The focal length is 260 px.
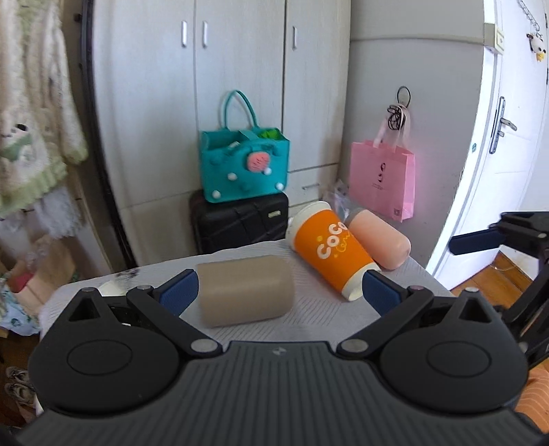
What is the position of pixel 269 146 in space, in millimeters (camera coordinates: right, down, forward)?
(-25, -212, 810)

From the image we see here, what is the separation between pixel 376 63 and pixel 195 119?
791 mm

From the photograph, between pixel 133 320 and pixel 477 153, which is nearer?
pixel 133 320

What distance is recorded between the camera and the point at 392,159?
0.877 meters

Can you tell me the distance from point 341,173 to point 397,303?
1240mm

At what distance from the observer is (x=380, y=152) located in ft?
3.072

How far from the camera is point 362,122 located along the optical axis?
1.091 metres

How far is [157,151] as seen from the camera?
83.4cm

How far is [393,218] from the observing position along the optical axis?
920mm

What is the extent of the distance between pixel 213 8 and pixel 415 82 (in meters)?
0.777

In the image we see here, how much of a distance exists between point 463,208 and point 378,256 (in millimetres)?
674

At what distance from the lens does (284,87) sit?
37.46 inches

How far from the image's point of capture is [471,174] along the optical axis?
0.694 m

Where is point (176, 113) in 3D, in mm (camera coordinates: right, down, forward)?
(-351, -346, 804)

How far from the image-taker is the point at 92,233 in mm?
922

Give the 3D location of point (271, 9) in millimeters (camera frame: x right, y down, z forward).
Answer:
(-19, -772, 752)

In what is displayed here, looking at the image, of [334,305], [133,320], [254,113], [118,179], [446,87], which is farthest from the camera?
[254,113]

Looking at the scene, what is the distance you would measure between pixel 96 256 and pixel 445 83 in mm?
1593

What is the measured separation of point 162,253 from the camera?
3.385ft

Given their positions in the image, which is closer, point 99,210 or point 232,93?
point 232,93

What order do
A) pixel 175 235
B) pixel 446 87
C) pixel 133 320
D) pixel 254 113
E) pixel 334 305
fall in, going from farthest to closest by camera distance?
pixel 175 235
pixel 254 113
pixel 446 87
pixel 334 305
pixel 133 320

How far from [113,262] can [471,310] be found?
53.36 inches

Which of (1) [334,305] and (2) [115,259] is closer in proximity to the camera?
(1) [334,305]
